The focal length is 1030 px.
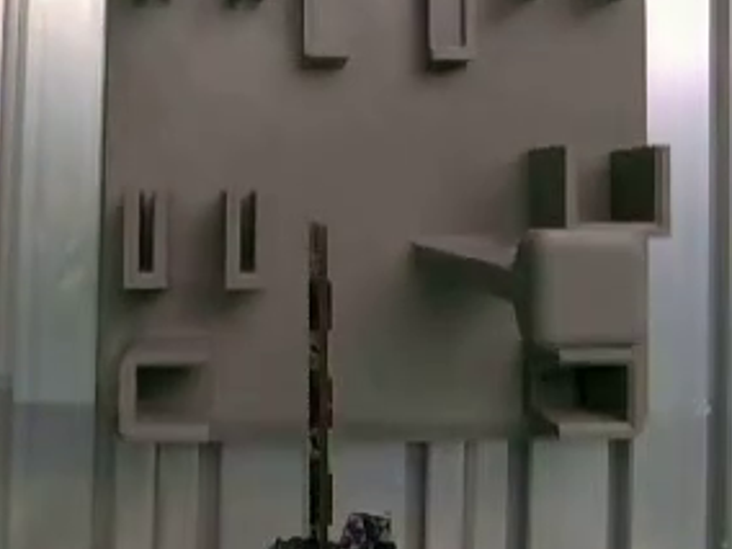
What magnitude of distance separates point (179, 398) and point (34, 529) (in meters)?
0.080

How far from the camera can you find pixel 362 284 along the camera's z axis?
39.1 cm

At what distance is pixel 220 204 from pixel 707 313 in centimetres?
19.6

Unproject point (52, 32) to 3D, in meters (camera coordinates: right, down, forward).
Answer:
(-0.118, -0.091, 0.371)

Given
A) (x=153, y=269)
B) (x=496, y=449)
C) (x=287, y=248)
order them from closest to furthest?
(x=153, y=269) < (x=287, y=248) < (x=496, y=449)

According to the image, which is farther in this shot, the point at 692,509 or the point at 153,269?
the point at 692,509

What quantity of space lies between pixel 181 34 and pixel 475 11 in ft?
0.369

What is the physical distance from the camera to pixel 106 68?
1.217 ft

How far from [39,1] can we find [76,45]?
0.022m

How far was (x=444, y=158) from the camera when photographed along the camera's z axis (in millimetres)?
392

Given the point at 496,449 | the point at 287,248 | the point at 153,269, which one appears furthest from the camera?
the point at 496,449

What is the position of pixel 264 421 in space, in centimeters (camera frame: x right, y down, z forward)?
(-3.9, 5.4, 38.9)

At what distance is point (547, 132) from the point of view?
1.304 feet

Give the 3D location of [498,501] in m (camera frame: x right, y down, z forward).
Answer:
(0.050, 0.086, 0.412)

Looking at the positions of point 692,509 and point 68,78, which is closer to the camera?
point 68,78

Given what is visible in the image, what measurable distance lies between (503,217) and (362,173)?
5.7 centimetres

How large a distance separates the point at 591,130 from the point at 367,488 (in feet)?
0.531

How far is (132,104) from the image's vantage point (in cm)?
37.3

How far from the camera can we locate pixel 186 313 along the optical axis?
14.99 inches

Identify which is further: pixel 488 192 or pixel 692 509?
pixel 692 509

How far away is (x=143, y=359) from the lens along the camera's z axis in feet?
1.119

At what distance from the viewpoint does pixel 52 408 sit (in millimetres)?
382

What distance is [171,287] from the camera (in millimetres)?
379
